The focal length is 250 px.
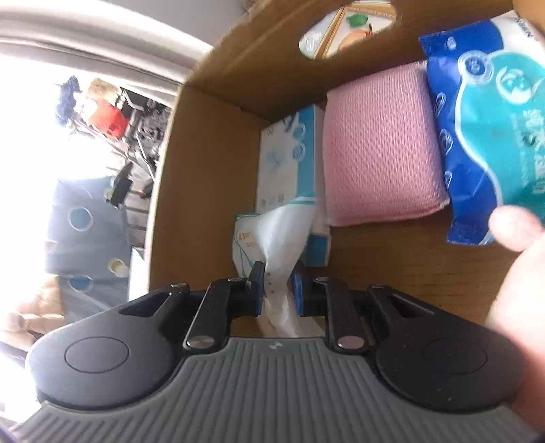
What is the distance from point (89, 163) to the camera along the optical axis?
1.84 m

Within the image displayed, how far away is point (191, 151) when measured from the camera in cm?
20.6

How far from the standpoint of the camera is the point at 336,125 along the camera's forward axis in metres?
0.17

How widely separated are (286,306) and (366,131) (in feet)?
0.38

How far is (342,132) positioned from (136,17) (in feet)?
4.21

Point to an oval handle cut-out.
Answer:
(347,30)

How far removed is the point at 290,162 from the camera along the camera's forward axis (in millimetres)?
204

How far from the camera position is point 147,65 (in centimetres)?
104.8

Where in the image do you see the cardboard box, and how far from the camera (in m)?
[211,163], 0.216 m

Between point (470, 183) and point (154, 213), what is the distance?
0.20 metres

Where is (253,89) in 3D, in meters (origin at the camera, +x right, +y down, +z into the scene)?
(-0.021, -0.113, 0.219)

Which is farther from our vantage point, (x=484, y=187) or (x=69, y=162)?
(x=69, y=162)

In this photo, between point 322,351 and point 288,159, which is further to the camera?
point 288,159

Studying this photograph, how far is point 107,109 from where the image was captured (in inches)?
57.92

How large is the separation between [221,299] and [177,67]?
139.7 cm

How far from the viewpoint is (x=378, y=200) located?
0.14 metres

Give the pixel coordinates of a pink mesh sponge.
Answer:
(378, 143)

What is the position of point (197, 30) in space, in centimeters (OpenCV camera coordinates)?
(-39.4, -90.8, 101.0)

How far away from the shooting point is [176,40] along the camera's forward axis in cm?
100.3

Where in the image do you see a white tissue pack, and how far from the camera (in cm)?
(272,238), 13.1 cm
